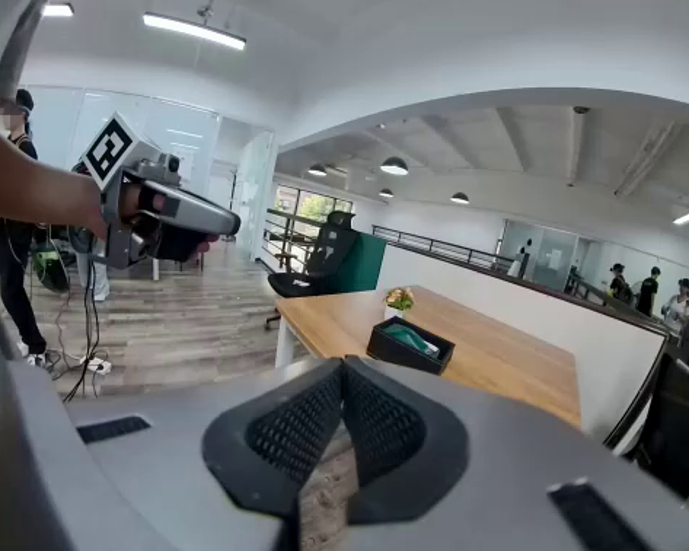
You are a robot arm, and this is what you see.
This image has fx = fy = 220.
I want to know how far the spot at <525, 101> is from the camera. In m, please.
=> 0.919 m.
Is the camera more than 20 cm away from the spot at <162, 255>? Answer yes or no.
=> yes
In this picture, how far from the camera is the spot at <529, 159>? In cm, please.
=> It's roughly 390.9 cm from the lens.
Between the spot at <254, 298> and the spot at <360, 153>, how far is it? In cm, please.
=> It comes to 538.8 cm.
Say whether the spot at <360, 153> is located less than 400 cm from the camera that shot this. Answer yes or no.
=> no
